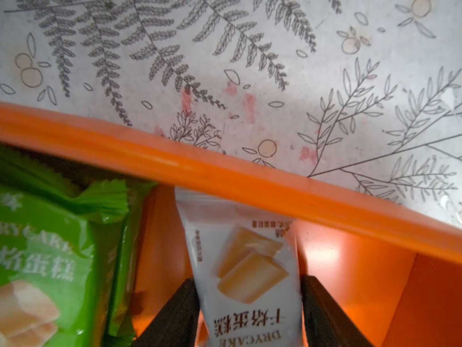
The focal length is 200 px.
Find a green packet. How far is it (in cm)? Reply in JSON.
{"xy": [44, 232], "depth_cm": 6.0}
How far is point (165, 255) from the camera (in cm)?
9.5
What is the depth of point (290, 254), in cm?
7.9
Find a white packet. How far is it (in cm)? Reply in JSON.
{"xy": [241, 242], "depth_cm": 7.7}
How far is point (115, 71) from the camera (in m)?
0.08
